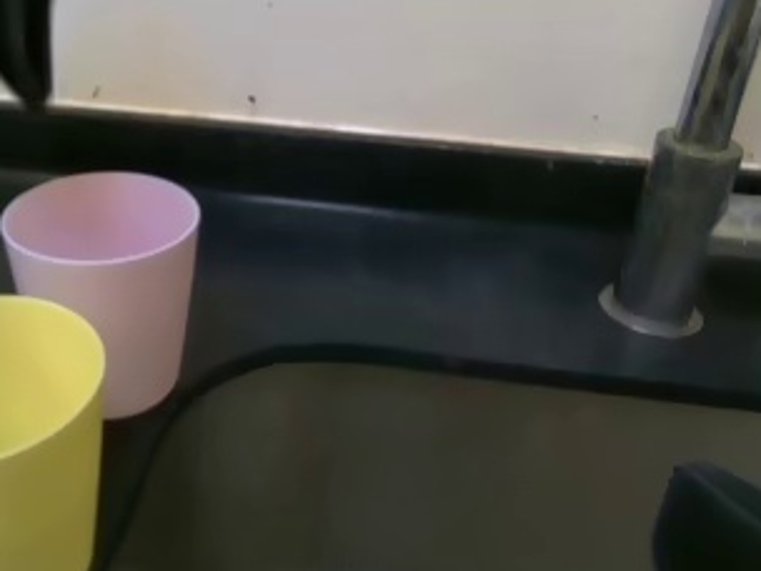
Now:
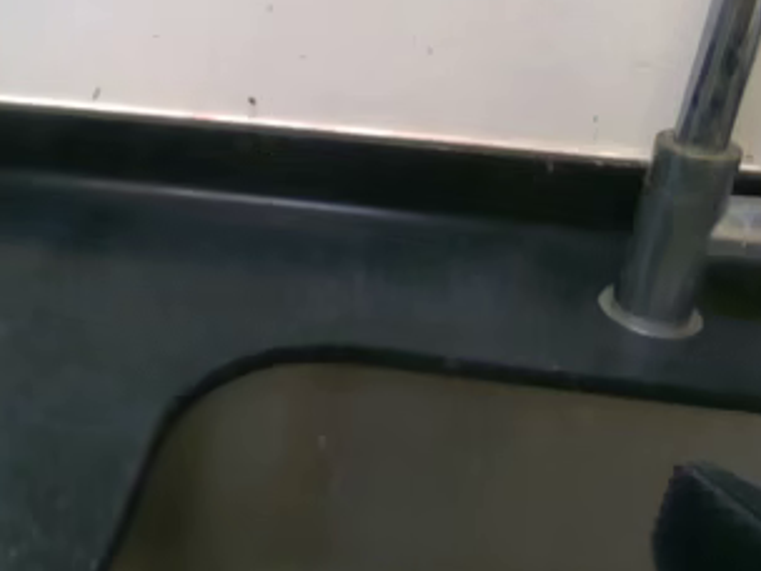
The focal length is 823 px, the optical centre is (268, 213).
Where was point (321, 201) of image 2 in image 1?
[321, 200]
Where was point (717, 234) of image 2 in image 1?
[718, 232]
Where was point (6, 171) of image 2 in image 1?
[5, 170]
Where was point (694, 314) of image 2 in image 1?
[695, 313]
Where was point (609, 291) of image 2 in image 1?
[610, 290]
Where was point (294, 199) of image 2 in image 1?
[294, 198]
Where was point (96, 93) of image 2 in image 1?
[95, 92]
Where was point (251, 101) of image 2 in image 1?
[251, 99]
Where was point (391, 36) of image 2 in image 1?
[391, 35]
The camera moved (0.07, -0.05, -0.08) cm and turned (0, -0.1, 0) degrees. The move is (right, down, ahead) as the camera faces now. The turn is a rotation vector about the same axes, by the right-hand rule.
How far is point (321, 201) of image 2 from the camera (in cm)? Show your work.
Match in image 1: (321, 200)
Lens distortion: small
Corrected for the turn = (321, 200) rotated by (0, 0.1, 0) degrees = (322, 200)
Shift in x = 322 − 321 = 1 px, too small to triangulate
Depth ≈ 50.9 cm
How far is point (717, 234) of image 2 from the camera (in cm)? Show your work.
Match in image 1: (718, 232)
Lens distortion: small
Corrected for the turn = (718, 232) rotated by (0, 0.1, 0) degrees = (720, 232)
Shift in x = 720 − 717 = 3 px, too small to triangulate
Depth ≈ 38.2 cm
